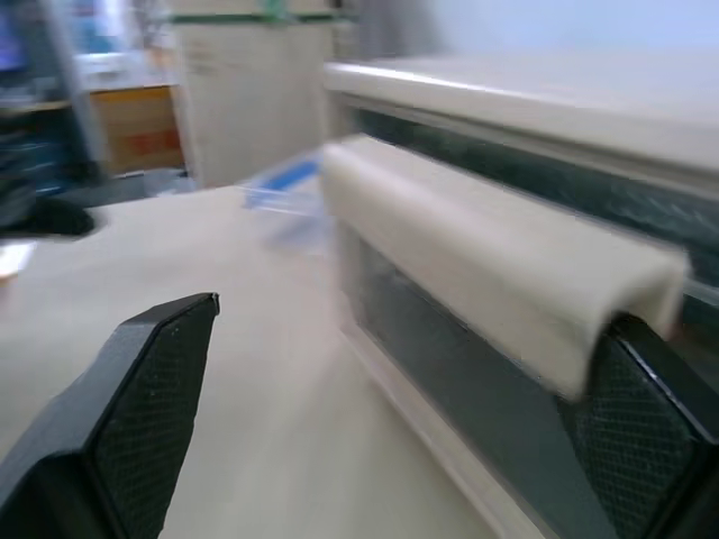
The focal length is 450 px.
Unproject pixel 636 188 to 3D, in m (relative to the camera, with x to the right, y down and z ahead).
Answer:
(0.064, -0.018, 0.099)

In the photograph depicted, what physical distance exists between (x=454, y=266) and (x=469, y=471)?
0.118 m

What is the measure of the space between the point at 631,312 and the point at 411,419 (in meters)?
0.164

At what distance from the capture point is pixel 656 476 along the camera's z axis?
0.209ft

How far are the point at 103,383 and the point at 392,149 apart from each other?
13.0 cm

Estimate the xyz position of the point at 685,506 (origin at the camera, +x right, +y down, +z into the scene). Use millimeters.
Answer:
(45, 33, 60)

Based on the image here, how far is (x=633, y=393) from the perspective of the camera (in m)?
0.069

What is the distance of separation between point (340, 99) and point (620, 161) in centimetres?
13.5

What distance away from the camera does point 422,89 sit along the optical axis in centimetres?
14.9

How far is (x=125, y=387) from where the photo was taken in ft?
0.205

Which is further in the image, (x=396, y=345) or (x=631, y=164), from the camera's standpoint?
(x=396, y=345)

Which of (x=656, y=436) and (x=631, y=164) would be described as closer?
(x=656, y=436)

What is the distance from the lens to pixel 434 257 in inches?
4.72

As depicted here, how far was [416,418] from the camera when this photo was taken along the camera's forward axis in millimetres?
224

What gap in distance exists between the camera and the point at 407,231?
0.427ft

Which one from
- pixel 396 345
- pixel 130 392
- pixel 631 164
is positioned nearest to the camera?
pixel 130 392

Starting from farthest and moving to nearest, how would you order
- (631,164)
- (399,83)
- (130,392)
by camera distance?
(399,83) → (631,164) → (130,392)

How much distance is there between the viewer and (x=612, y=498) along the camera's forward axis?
0.235ft

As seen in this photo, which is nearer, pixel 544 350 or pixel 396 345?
pixel 544 350

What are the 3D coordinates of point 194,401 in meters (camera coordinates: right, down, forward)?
(-0.031, 0.026, 0.086)

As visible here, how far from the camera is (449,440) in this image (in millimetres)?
203

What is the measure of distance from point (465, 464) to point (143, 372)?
16.3cm
